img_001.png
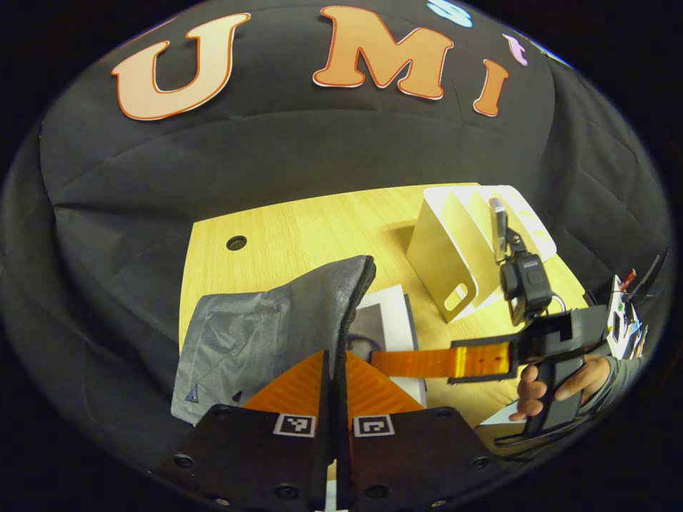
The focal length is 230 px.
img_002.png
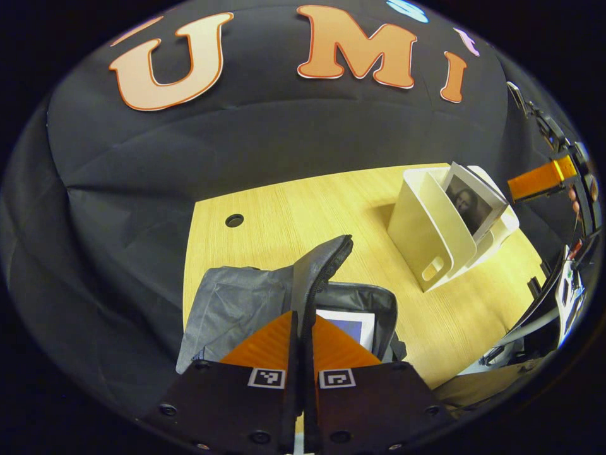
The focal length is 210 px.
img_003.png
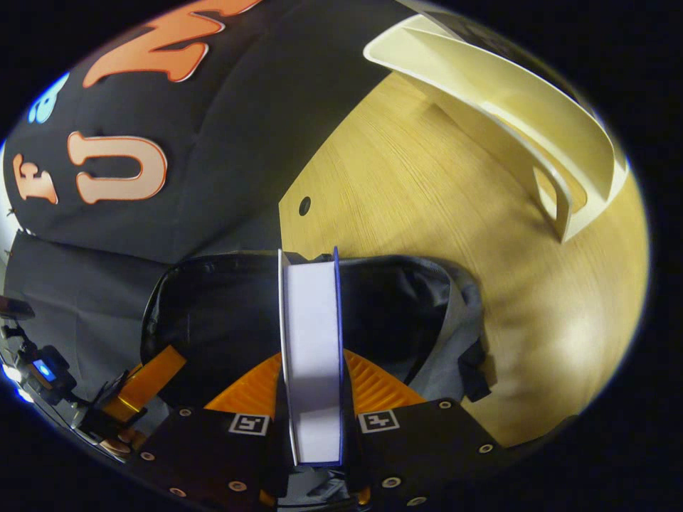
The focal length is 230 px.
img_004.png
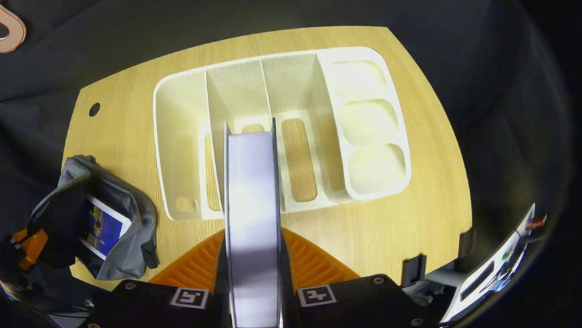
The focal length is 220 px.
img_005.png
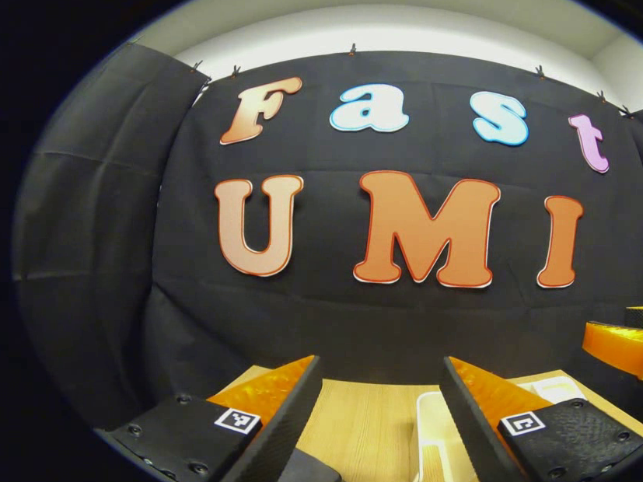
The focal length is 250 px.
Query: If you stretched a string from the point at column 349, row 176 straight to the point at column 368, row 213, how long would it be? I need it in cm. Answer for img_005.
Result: 13.6
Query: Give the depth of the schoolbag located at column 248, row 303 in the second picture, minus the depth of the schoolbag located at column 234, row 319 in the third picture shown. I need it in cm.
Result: 16.4
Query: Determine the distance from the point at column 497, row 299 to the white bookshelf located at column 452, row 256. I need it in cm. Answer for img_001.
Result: 21.9
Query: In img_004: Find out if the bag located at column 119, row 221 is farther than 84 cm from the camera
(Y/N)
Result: N.
